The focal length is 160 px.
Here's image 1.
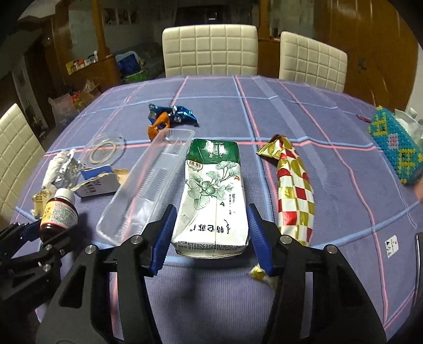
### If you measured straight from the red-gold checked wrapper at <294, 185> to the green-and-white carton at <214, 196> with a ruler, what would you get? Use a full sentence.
The distance from the red-gold checked wrapper at <294, 185> to the green-and-white carton at <214, 196> is 7.4 cm.

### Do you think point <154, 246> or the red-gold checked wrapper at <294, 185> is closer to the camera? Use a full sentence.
Of the two, point <154, 246> and the red-gold checked wrapper at <294, 185>, the one nearest the camera is point <154, 246>.

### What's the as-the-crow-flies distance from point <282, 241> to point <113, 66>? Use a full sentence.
From point <282, 241> to point <113, 66> it is 248.3 cm.

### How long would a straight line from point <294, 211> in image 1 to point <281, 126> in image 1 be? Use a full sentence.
The actual distance between point <294, 211> in image 1 and point <281, 126> in image 1 is close to 19.3 cm.

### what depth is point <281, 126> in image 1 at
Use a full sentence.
The z-distance from the camera to point <281, 126> in image 1 is 26.5 cm.

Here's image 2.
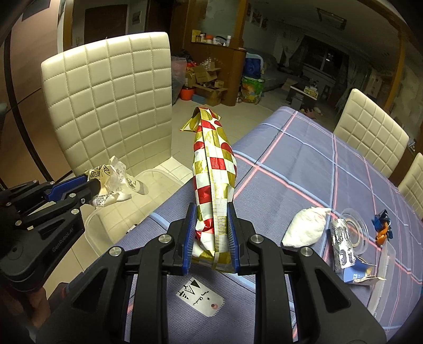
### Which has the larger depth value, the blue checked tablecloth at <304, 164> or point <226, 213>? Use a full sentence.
Between the blue checked tablecloth at <304, 164> and point <226, 213>, the more distant from the lens is the blue checked tablecloth at <304, 164>.

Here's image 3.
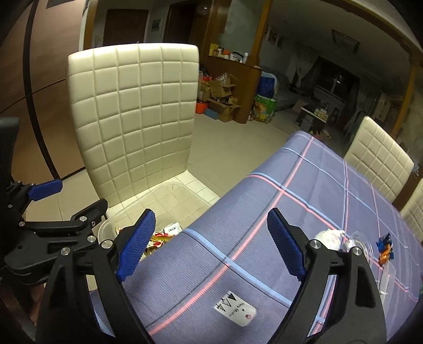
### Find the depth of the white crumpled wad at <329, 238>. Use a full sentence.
The camera is separated from the white crumpled wad at <329, 238> by 17.3 cm.

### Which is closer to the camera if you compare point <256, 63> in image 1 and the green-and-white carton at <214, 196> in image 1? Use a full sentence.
Of point <256, 63> in image 1 and the green-and-white carton at <214, 196> in image 1, the one in front from the camera's view is the green-and-white carton at <214, 196> in image 1.

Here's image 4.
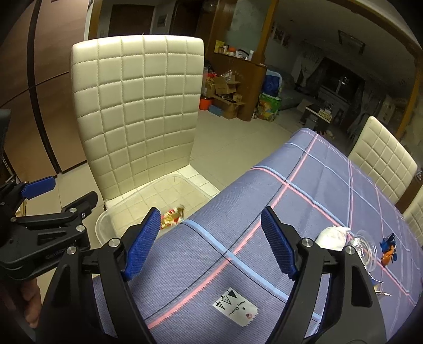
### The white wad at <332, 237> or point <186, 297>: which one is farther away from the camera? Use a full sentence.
Of the pair the white wad at <332, 237> and point <186, 297>, the one farther out is the white wad at <332, 237>.

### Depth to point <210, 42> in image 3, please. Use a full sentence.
Measured from the camera, point <210, 42> in image 3 is 194.3 cm away.

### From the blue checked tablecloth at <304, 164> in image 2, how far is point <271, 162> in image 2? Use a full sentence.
The distance from the blue checked tablecloth at <304, 164> in image 2 to point <271, 162> in image 2 is 8.0 cm.

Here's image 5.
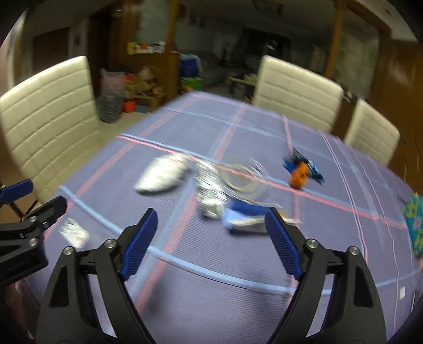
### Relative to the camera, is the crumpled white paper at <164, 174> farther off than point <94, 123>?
No.

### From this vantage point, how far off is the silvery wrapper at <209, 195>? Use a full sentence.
The camera sees the silvery wrapper at <209, 195> at a depth of 18.4 cm.

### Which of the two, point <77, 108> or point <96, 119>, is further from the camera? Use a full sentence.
For point <77, 108> versus point <96, 119>, the deeper object is point <96, 119>.

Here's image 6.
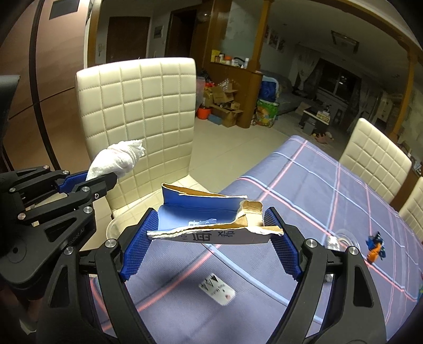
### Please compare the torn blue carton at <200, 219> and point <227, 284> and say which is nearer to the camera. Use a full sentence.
Out of the torn blue carton at <200, 219> and point <227, 284>, closest to the camera is the torn blue carton at <200, 219>.

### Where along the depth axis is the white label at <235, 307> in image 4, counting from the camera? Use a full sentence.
The white label at <235, 307> in image 4 sits 11.3 cm from the camera.

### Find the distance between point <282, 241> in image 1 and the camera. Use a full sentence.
Seen from the camera, point <282, 241> in image 1 lies at a depth of 7.2 cm.

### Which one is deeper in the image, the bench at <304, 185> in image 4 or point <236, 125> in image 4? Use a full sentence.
Between the bench at <304, 185> in image 4 and point <236, 125> in image 4, the one that lies farther from the camera is point <236, 125> in image 4.

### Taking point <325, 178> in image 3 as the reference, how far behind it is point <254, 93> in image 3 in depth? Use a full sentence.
Seen from the camera, point <254, 93> in image 3 lies further off than point <325, 178> in image 3 by about 174.0 cm.

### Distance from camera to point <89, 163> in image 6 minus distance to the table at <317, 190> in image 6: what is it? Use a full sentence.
Point <89, 163> in image 6 is farther from the camera than the table at <317, 190> in image 6 by 82.3 cm.

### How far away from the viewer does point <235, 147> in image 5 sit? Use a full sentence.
Looking through the camera, point <235, 147> in image 5 is about 31.5 cm away.

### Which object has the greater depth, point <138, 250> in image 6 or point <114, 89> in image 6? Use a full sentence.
Looking at point <138, 250> in image 6 and point <114, 89> in image 6, the one further back is point <114, 89> in image 6.

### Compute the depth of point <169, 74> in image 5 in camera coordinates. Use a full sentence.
From the lens, point <169, 74> in image 5 is about 190.6 cm away.

